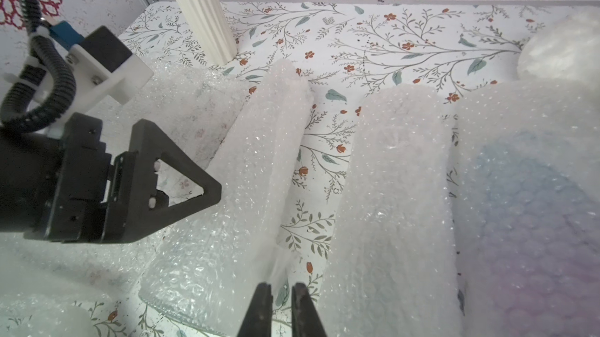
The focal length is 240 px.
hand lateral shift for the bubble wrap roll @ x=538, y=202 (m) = 0.171 to the right
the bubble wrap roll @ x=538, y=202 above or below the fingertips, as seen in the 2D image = above
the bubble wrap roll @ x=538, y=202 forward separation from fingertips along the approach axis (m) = 0.069
